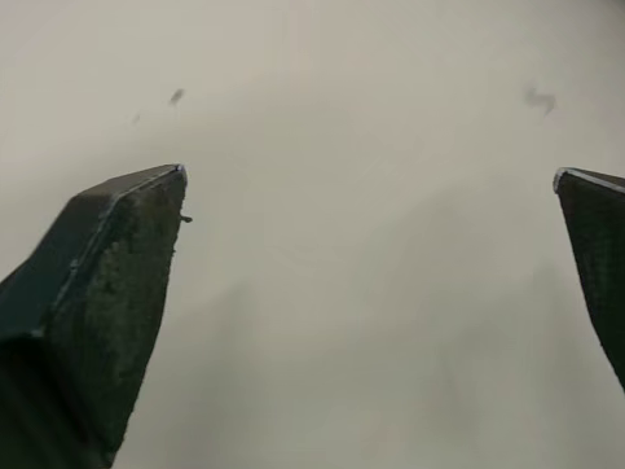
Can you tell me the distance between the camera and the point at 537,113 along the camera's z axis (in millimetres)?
142

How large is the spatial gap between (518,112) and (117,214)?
0.12 metres

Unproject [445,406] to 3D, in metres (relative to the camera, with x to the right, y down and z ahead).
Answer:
(0.029, 0.037, 0.110)

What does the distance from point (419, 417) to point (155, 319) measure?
0.06 meters

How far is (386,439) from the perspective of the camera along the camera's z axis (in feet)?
0.36

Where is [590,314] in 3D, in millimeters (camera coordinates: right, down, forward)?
(49, 14, 87)

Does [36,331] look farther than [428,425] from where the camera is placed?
No

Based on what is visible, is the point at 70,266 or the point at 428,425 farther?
the point at 428,425

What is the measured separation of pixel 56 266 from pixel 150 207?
0.02 meters

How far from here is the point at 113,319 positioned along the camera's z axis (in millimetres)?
69

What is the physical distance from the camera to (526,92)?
14.6 centimetres

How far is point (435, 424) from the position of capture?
0.11 meters

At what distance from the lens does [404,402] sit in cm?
11.4

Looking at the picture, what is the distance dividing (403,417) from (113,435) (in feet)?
0.21

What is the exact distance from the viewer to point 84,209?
0.07m

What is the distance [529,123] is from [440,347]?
70 millimetres

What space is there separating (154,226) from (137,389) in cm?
2.5

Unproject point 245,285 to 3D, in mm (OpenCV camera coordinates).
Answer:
(-17, 12, 127)

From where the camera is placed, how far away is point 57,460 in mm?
65

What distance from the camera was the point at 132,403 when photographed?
7.5 centimetres
